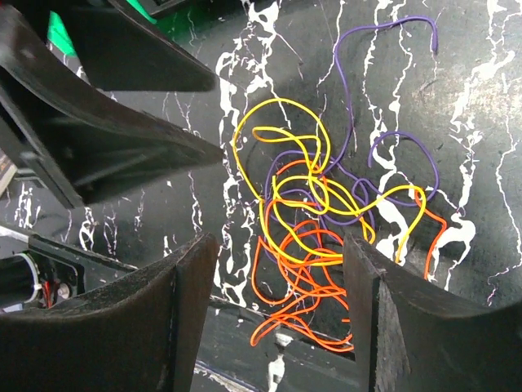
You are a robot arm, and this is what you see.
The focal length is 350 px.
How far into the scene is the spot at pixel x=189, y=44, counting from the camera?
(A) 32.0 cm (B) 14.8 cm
(A) 32.0 cm

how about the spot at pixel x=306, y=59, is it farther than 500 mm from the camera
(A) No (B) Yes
(A) No

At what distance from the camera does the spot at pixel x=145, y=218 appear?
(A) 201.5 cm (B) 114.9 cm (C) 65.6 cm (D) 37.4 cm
(D) 37.4 cm

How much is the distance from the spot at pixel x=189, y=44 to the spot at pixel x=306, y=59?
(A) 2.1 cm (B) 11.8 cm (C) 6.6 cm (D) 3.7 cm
(B) 11.8 cm

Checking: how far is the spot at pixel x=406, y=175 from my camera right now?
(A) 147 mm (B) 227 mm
(B) 227 mm

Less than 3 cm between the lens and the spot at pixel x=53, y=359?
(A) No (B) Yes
(A) No

